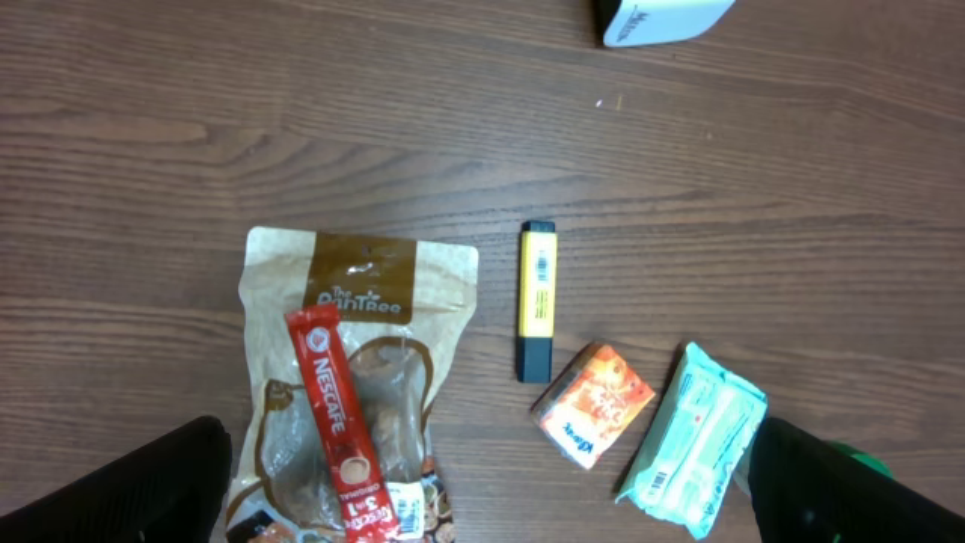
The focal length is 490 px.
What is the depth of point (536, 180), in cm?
36.5
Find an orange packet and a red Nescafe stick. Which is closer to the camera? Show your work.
Orange packet: at (597, 394), depth: about 34.5 cm
Red Nescafe stick: at (370, 519), depth: about 30.7 cm
Depths: 30.7 < 34.5
Answer: red Nescafe stick
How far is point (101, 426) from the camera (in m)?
0.316
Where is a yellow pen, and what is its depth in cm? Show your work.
Position in the image: (537, 251)
Opposite edges: (534, 382), (539, 221)
Size in pixels = sqrt((539 - 534)^2 + (382 - 221)^2) = 161 px
True size: about 11.5 cm
Distance from the camera = focal length * true size / size in pixels = 490 * 11.5 / 161 = 35.0 cm
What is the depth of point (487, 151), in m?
0.359
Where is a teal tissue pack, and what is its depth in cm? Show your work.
Position in the image: (712, 409)
Opposite edges: (654, 422), (737, 461)
Size in pixels = sqrt((737 - 654)^2 + (461 - 422)^2) = 92 px
True size: about 7.0 cm
Distance from the camera = focal length * true size / size in pixels = 490 * 7.0 / 92 = 37.3 cm
